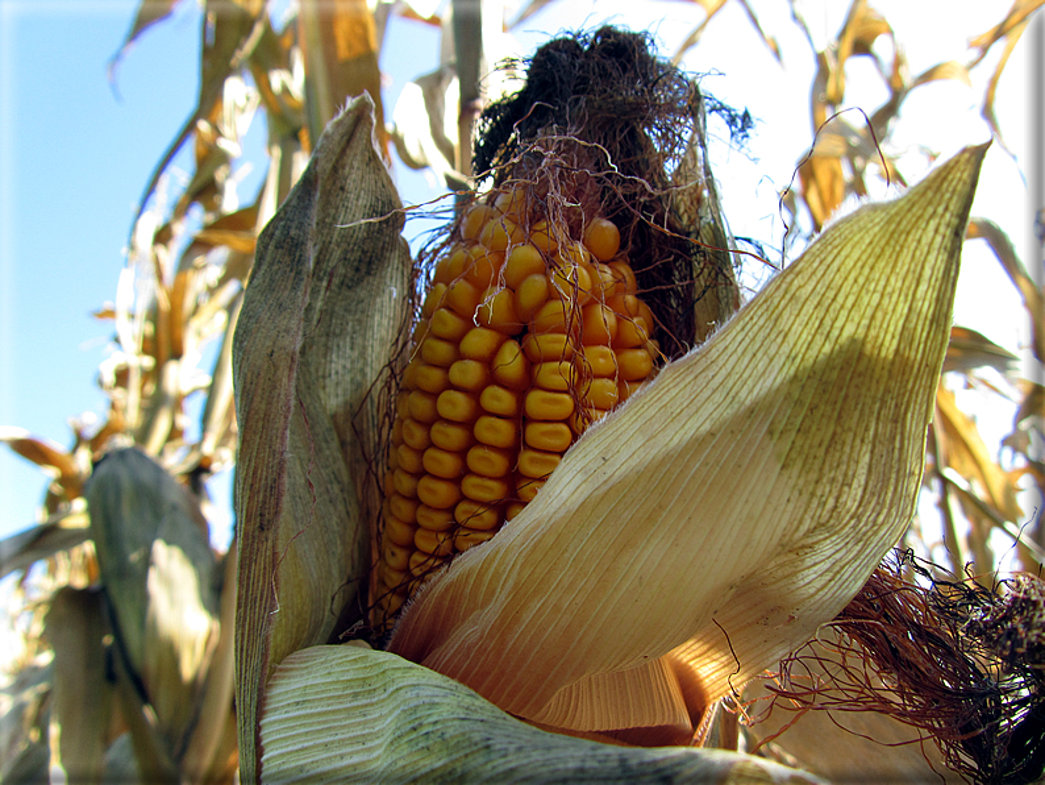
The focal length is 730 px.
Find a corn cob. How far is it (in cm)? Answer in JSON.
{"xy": [503, 381], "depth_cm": 13.6}
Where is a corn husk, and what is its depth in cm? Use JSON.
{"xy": [312, 402], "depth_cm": 14.4}
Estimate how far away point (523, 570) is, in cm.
11.3
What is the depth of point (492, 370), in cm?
13.8
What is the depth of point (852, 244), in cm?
9.7
